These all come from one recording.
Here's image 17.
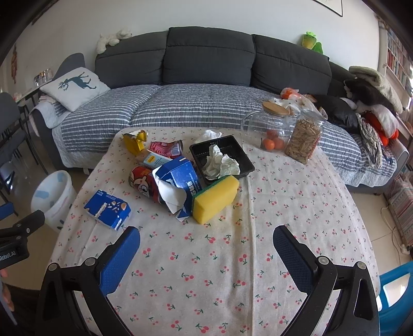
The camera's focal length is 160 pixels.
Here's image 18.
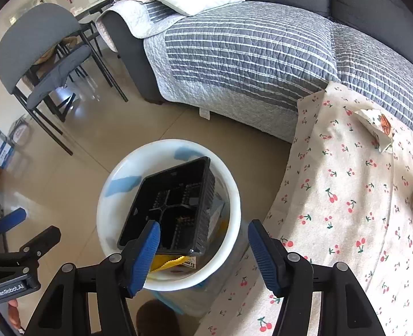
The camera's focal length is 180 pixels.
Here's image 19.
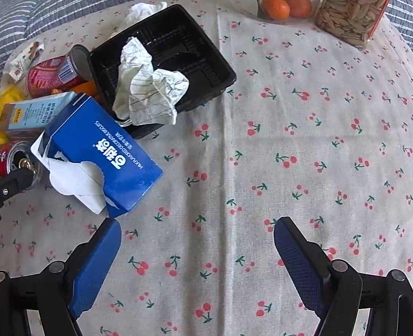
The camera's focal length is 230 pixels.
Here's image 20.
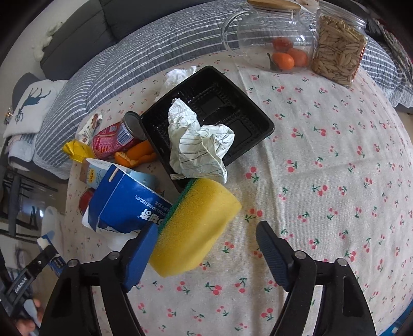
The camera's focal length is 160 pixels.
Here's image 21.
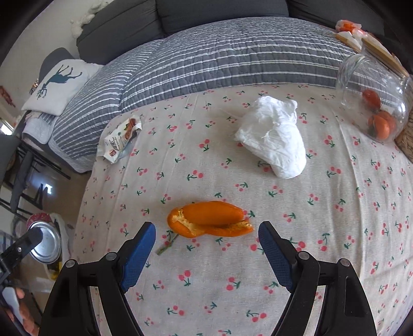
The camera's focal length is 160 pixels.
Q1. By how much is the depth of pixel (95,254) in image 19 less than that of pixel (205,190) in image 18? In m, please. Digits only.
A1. 0.103

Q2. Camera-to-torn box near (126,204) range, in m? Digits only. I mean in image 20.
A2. 0.126

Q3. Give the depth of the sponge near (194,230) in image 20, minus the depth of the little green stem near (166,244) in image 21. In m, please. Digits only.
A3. -0.041

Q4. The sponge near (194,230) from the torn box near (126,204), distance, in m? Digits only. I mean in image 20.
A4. 0.064

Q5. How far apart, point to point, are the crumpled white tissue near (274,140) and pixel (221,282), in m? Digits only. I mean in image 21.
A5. 0.139

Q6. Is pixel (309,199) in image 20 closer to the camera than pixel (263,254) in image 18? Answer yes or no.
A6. No.

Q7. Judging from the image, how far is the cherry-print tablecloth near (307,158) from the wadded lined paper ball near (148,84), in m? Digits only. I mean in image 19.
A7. 0.142

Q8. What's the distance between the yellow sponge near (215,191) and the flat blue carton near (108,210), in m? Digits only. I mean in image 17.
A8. 0.200

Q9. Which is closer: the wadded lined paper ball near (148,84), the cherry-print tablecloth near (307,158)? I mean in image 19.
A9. wadded lined paper ball

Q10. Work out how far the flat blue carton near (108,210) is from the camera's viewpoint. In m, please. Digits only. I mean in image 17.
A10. 0.252

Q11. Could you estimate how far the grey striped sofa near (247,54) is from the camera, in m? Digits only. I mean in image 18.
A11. 0.322

